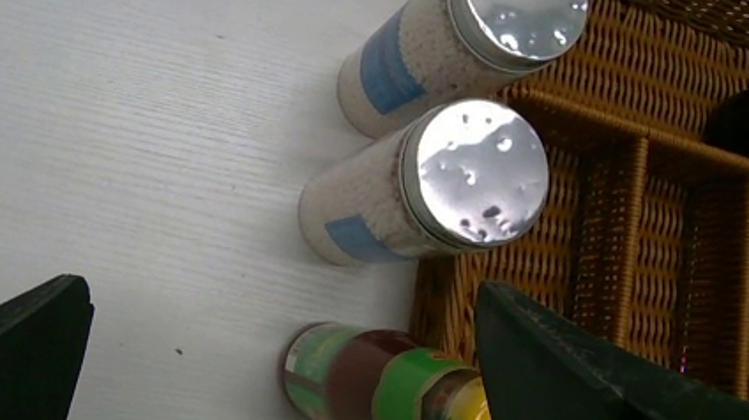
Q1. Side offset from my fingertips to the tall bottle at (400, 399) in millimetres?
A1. right by 39 millimetres

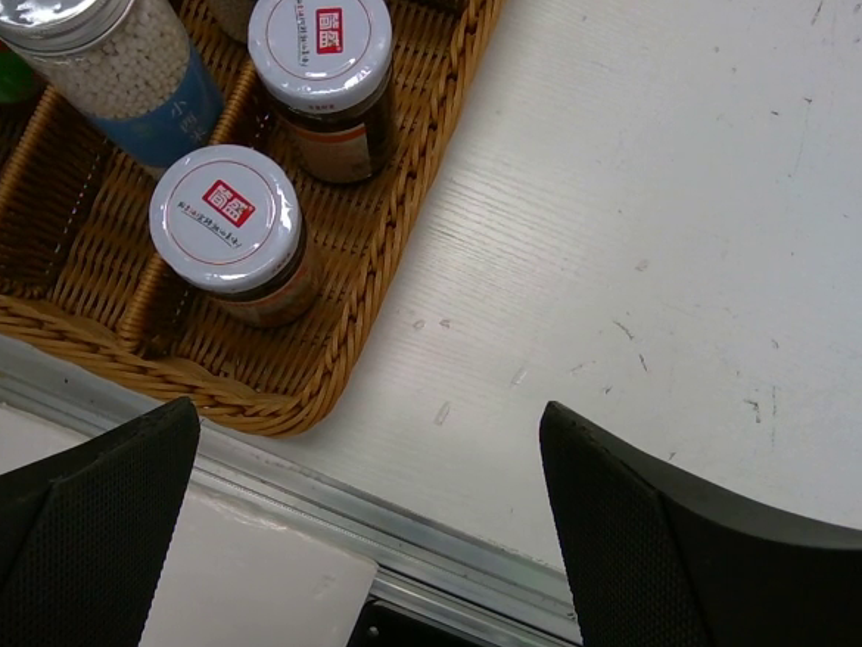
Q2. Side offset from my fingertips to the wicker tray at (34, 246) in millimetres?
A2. left by 188 millimetres

